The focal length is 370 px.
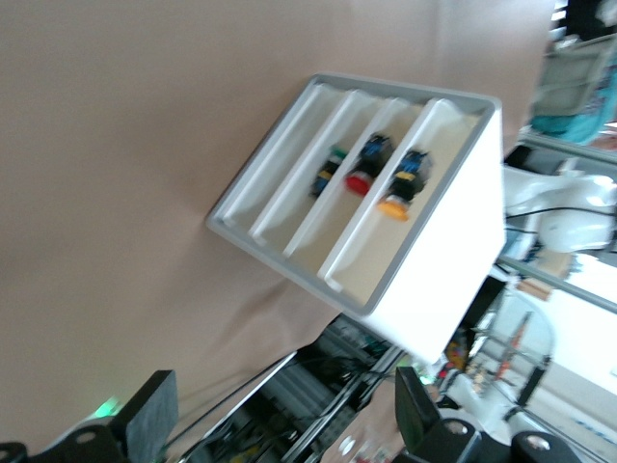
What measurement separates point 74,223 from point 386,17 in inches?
23.02

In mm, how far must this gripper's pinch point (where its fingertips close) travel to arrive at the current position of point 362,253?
279

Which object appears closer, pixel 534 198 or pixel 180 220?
pixel 180 220

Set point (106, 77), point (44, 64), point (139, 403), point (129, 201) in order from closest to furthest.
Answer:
point (139, 403) < point (44, 64) < point (106, 77) < point (129, 201)

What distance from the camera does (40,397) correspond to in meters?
0.464

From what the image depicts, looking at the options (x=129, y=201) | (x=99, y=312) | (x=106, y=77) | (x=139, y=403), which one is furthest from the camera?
(x=99, y=312)

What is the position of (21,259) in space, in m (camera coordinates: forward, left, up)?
(0.389, 0.304, -0.025)

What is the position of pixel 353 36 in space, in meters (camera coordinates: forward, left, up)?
(0.603, -0.068, 0.324)

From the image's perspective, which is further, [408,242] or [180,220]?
[180,220]

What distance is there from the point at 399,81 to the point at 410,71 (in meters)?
0.039

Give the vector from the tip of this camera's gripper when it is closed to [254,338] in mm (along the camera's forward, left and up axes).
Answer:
(573, 103, -140)

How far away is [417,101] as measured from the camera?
1.529 feet

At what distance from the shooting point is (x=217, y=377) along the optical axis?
0.703 metres

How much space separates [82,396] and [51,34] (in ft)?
1.461

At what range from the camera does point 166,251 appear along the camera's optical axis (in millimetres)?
514

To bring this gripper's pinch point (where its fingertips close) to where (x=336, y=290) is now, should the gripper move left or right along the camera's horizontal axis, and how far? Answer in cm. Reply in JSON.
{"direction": "right", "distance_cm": 3.8}

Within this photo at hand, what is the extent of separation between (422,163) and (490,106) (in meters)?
0.093

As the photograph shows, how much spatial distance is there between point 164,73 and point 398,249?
0.323 metres

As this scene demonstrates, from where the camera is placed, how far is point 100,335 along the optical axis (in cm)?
49.1

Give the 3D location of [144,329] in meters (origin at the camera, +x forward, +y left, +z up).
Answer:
(0.537, 0.242, -0.135)

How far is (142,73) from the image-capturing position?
0.401m

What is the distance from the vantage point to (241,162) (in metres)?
0.546

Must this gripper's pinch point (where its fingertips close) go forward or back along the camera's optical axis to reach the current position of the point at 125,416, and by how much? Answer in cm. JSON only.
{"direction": "back", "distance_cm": 4.8}

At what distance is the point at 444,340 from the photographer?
23.98 inches

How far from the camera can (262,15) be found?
47.6 centimetres

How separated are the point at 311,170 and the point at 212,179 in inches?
5.51

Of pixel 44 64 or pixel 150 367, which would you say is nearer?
pixel 44 64
